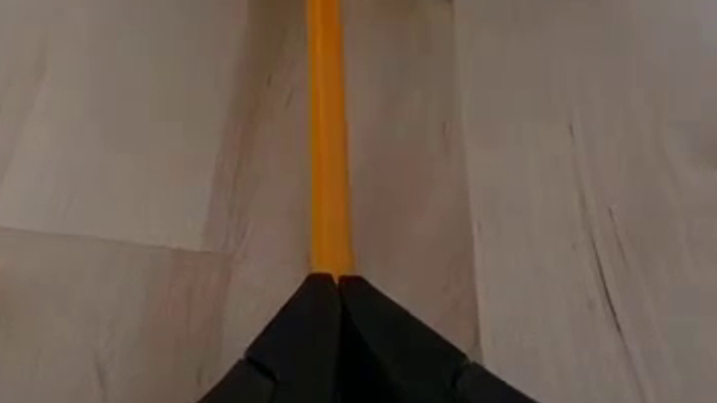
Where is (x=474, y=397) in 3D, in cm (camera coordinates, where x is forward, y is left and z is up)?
(6.7, -1.1, -2.0)

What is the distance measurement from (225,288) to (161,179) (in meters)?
0.022

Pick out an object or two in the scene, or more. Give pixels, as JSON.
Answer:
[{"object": "orange pencil", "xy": [323, 53]}]

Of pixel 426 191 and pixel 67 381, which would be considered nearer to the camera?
pixel 67 381

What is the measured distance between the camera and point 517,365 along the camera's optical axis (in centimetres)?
10.0

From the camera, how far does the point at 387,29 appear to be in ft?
0.430

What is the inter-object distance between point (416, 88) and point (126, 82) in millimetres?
53

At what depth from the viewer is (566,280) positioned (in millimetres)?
109

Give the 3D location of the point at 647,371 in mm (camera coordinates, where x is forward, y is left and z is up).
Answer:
(104, -43, -26)

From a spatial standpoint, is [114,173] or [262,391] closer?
[262,391]

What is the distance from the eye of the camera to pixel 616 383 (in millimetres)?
102

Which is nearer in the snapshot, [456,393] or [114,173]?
[456,393]

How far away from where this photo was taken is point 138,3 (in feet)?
0.401

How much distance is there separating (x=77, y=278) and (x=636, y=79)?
0.111 meters

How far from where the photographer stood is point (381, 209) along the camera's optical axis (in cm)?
10.9

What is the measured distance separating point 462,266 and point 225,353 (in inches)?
1.56

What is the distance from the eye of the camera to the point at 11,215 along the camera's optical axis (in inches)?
3.75

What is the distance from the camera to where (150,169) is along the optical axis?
0.104 metres
